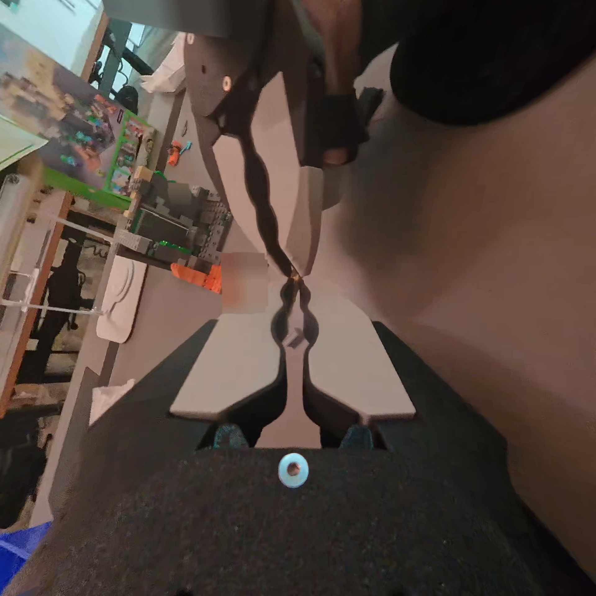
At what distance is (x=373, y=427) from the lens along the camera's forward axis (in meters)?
0.062

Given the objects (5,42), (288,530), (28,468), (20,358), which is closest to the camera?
(288,530)

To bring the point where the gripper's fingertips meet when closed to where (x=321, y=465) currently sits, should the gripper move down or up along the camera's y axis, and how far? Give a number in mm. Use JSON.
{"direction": "down", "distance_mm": 43}

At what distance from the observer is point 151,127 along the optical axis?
0.556 metres

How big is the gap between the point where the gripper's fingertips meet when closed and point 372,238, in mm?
92

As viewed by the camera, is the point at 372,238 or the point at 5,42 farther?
the point at 5,42

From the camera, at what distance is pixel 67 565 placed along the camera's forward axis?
0.123 ft

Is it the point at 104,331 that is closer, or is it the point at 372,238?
the point at 372,238

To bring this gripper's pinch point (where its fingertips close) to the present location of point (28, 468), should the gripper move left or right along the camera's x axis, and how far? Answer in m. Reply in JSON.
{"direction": "left", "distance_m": 1.639}

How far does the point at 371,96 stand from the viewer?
229 millimetres

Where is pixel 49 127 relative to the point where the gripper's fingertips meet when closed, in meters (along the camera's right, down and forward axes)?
(-0.431, -0.288, 0.291)

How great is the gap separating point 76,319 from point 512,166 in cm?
345.3

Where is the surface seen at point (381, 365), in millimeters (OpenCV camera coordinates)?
(26, 21, 77)

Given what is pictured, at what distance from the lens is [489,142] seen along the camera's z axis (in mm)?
166

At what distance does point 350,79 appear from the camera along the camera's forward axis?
0.156 meters

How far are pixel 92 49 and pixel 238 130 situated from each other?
2.046 m

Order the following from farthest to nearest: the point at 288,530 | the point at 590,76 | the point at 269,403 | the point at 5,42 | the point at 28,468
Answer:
the point at 28,468 > the point at 5,42 > the point at 590,76 > the point at 269,403 > the point at 288,530

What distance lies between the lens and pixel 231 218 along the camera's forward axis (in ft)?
1.050

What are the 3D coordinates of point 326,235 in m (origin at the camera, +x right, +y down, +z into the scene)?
(0.026, -0.057, 0.228)

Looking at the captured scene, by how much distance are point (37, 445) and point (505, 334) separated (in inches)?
100.55

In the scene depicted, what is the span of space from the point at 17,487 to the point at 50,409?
46.7 cm

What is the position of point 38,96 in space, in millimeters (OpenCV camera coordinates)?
(-440, -342, 425)

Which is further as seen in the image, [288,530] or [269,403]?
[269,403]

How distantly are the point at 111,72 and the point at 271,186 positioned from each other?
214.9 centimetres

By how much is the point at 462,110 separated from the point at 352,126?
10.7 centimetres

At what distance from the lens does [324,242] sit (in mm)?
228

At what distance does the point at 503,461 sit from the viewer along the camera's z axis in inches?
4.96
